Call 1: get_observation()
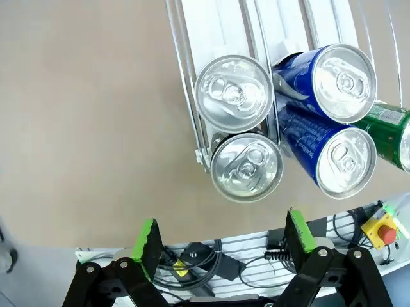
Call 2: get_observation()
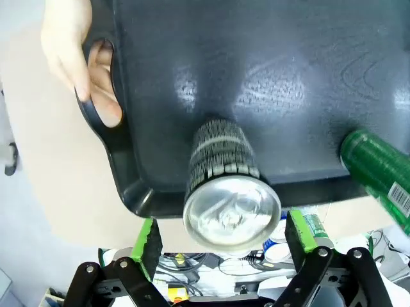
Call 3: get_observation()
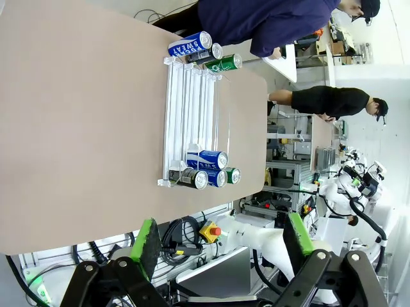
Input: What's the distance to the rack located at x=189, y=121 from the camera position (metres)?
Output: 0.736 meters
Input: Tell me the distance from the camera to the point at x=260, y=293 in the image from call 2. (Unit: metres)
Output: 0.792 meters
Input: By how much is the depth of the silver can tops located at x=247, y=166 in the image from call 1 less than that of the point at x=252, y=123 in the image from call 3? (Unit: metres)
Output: 0.905 meters
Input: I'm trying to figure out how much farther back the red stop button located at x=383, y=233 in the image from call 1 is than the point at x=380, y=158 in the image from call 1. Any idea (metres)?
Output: 0.103 meters
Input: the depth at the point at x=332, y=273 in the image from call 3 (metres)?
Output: 0.087 meters
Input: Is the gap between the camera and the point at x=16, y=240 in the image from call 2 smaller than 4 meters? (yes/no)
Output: yes
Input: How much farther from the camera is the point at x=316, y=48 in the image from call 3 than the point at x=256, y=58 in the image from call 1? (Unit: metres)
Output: 3.347 meters
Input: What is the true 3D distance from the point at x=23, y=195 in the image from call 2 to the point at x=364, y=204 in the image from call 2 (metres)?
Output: 2.414 meters
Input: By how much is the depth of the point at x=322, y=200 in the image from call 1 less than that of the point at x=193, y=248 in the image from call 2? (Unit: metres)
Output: 0.256 meters
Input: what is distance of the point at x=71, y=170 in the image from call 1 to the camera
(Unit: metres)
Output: 0.309 meters
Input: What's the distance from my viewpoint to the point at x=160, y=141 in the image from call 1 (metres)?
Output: 0.289 meters
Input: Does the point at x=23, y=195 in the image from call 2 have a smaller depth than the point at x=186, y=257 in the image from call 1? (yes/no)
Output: no
